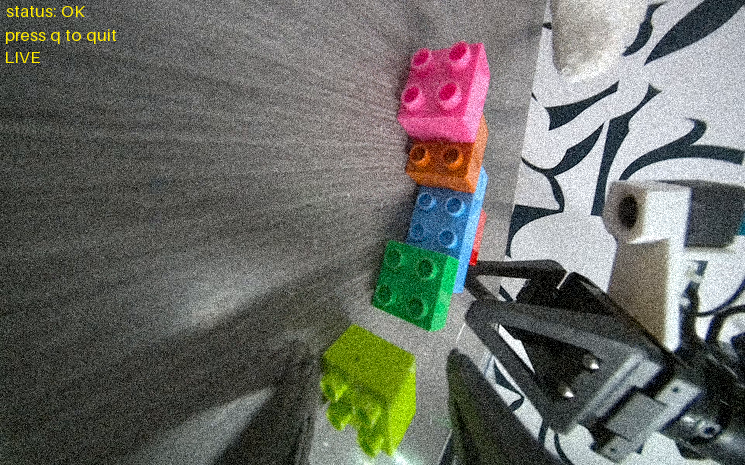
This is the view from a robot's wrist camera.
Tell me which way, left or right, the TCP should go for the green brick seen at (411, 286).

right

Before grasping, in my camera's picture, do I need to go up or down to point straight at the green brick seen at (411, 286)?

up

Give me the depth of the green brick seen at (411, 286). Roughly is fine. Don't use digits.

four inches

